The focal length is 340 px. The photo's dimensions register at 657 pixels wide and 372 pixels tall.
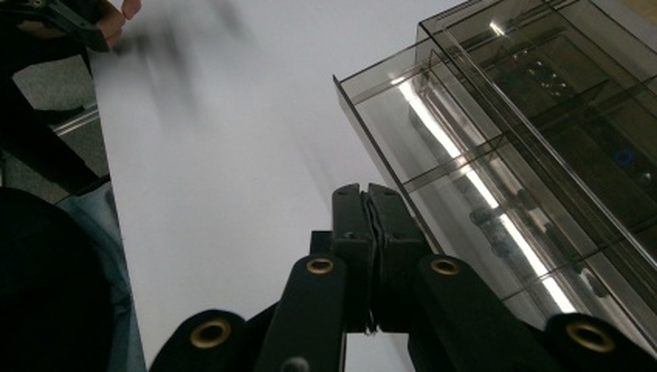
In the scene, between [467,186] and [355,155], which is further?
[355,155]

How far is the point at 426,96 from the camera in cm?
24.1

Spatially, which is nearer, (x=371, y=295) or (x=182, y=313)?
(x=371, y=295)

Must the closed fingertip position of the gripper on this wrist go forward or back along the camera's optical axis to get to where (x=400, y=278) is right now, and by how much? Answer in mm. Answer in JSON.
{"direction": "back", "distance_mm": 35}

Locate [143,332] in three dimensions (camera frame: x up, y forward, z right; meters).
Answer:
(-0.116, 0.267, -0.147)

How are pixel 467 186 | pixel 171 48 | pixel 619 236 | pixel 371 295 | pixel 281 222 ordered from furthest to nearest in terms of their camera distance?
pixel 171 48
pixel 281 222
pixel 467 186
pixel 619 236
pixel 371 295

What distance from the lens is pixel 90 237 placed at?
43.1cm

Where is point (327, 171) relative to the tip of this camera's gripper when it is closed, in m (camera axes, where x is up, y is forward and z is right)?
(0.022, 0.180, -0.008)

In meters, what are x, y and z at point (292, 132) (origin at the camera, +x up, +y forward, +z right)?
(0.051, 0.315, -0.033)

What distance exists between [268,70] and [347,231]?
30.5 cm

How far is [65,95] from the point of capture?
155.4cm

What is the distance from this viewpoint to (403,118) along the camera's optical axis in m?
0.299

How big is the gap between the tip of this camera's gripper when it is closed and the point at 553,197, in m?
0.115

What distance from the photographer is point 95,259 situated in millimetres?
399

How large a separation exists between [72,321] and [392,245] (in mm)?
387

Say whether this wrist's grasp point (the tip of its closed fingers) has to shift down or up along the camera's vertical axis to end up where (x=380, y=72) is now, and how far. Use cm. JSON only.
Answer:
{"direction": "up", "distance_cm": 7.9}

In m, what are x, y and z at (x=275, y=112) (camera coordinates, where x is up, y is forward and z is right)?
(0.073, 0.328, -0.051)

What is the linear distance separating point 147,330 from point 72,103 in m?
1.697

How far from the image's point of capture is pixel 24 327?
293 millimetres

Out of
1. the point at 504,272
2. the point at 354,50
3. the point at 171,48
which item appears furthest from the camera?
the point at 171,48

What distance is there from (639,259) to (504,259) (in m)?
0.105

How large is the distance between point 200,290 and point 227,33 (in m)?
0.285

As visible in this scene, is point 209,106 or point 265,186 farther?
point 209,106

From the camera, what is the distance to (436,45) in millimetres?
195

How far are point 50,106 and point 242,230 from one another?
1790 mm

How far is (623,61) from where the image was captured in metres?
0.227

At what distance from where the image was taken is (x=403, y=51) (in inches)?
7.95
